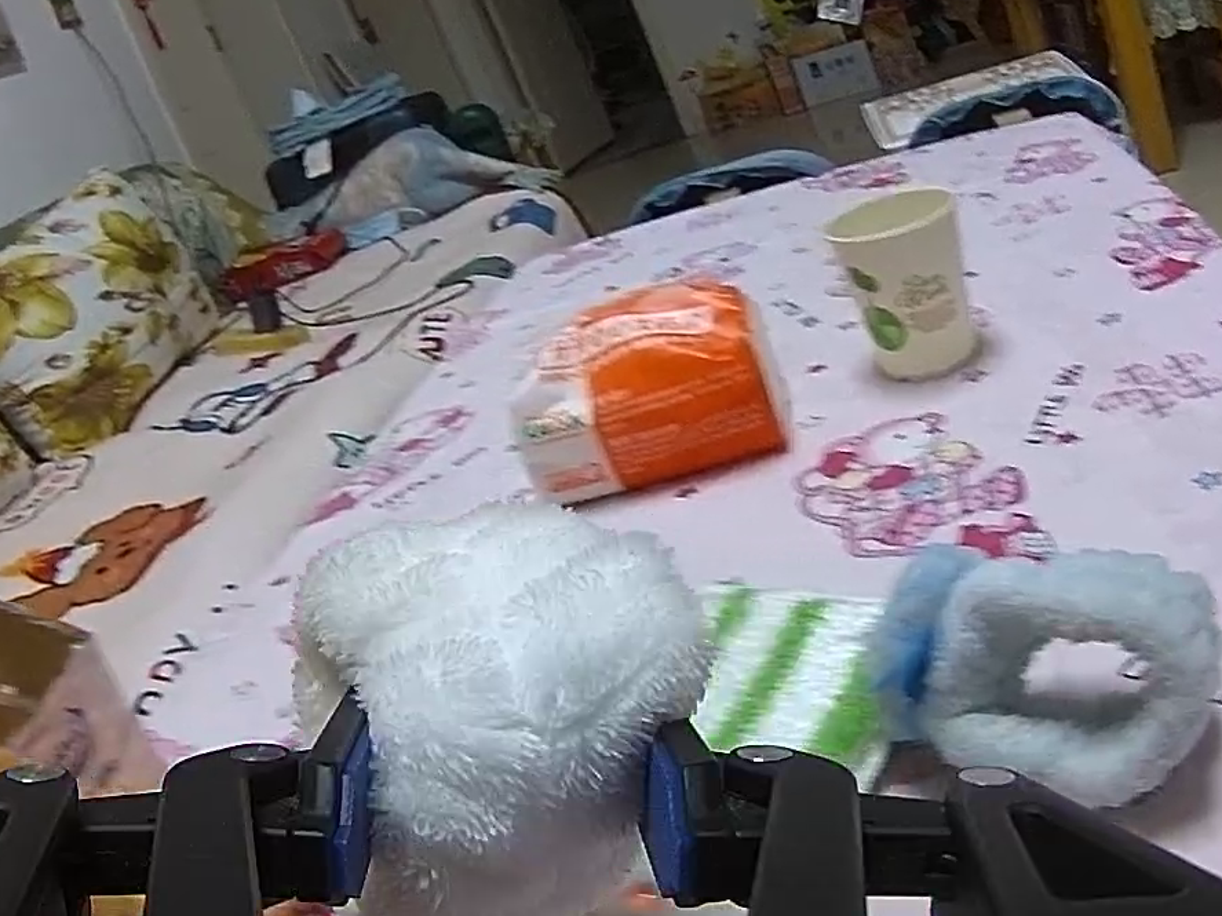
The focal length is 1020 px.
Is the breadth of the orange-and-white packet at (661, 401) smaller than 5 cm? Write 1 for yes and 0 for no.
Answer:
0
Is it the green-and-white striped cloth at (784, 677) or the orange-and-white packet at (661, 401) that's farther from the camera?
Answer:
Farther: the orange-and-white packet
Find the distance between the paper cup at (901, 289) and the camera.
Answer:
40.6 cm from the camera.
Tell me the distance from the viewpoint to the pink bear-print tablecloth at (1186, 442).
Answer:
29.2 cm from the camera.
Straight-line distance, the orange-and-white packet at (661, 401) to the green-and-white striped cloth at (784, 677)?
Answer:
About 16.0 cm, straight-line.
